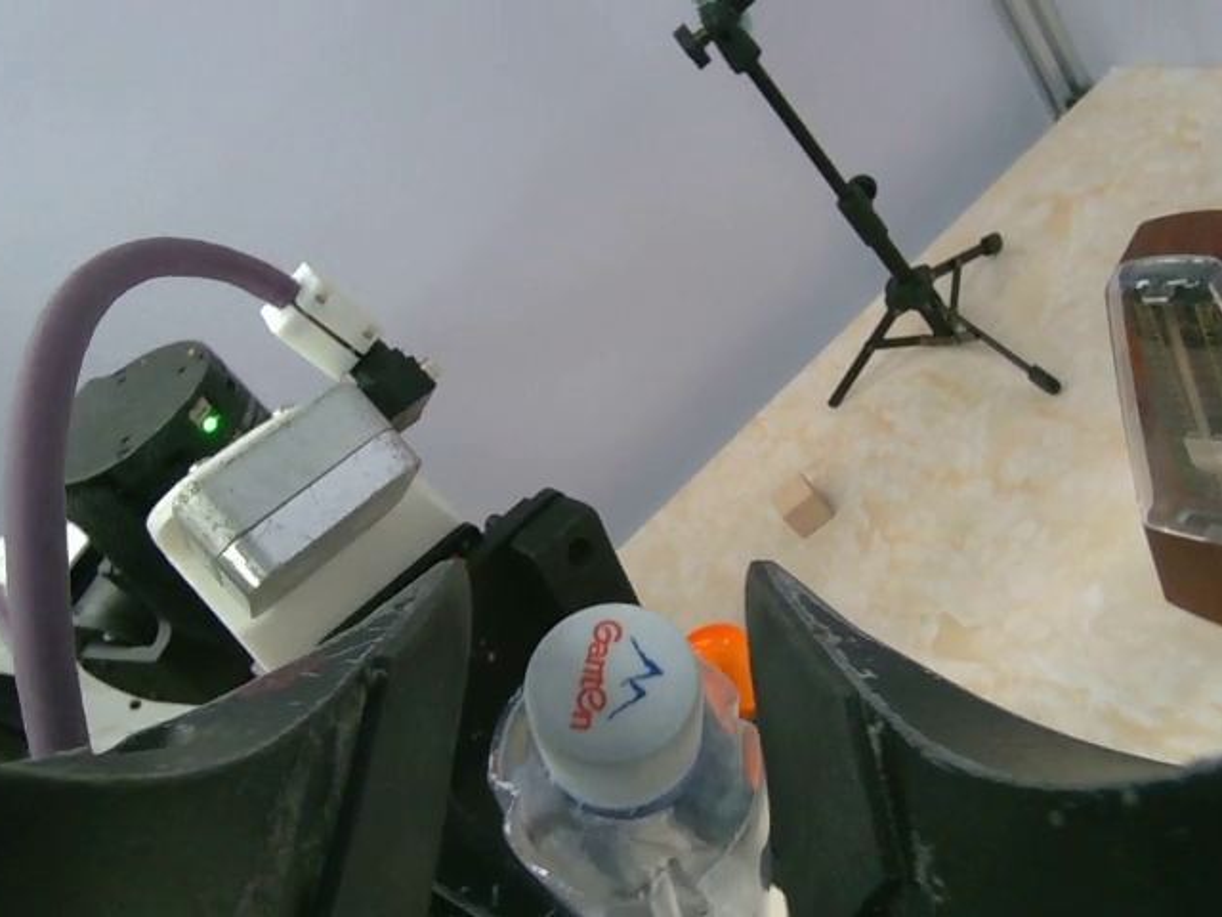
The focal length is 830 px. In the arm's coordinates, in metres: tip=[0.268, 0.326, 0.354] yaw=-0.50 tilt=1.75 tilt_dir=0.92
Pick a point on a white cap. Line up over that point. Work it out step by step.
White cap: pixel (610, 682)
Spot straight below the gripper: (625, 593)
Offset right in the picture ≈ -0.005 m
Offset up in the picture ≈ -0.015 m
Picture right, in the arm's axes = (cos(yaw), sin(yaw)) = (cos(-0.50), sin(-0.50)) = (0.878, -0.479)
Picture up, in the arm's axes = (-sin(yaw), cos(yaw)) = (0.479, 0.878)
Move = offset right × picture right + offset up × picture up = -0.005 × (0.878, -0.479) + (-0.015) × (0.479, 0.878) = (-0.012, -0.011) m
Target = tip + move = (0.268, 0.326) + (-0.012, -0.011) = (0.256, 0.315) m
Distance to move = √((-0.012)² + (-0.011)²) = 0.016 m
Lined up to begin with (within 0.02 m)? 0.016 < 0.02, so yes
